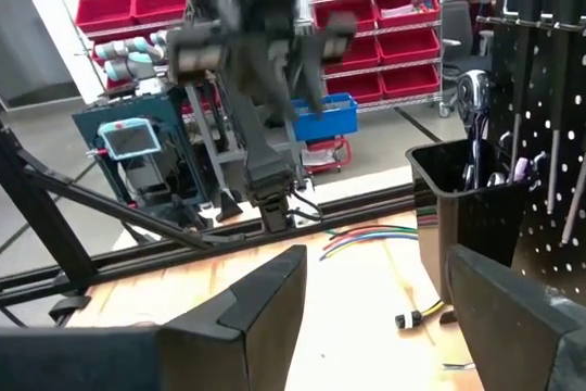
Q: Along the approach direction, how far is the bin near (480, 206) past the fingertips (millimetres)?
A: The bin near (480, 206): 155 mm.
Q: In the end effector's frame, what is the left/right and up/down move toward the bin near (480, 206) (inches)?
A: In the gripper's own frame, pointing the fingers straight at the bin near (480, 206) calls for a shift of 3.7 in to the right and 1.8 in down.
